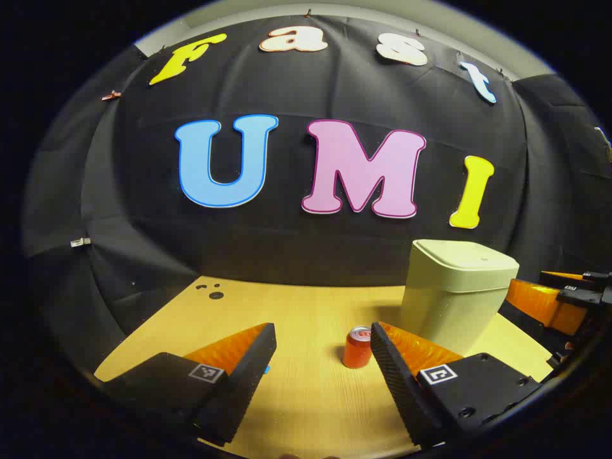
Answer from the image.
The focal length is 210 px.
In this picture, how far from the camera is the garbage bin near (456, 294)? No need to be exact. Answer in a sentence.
The distance from the camera to the garbage bin near (456, 294) is 240 mm.
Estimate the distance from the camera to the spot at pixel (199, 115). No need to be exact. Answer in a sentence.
From where the picture was taken, the spot at pixel (199, 115) is about 494 mm away.
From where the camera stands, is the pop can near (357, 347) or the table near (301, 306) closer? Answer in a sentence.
Comparing how far the pop can near (357, 347) and the table near (301, 306) are from the camera, the nearer is the pop can.
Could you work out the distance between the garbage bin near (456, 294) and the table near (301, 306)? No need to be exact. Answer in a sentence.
Between the garbage bin near (456, 294) and the table near (301, 306), the distance is 464 mm.
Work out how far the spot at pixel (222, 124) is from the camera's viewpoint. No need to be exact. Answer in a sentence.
The distance between the lens and the spot at pixel (222, 124) is 511 mm.
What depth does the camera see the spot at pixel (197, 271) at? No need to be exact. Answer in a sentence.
The picture puts the spot at pixel (197, 271) at a depth of 719 mm.
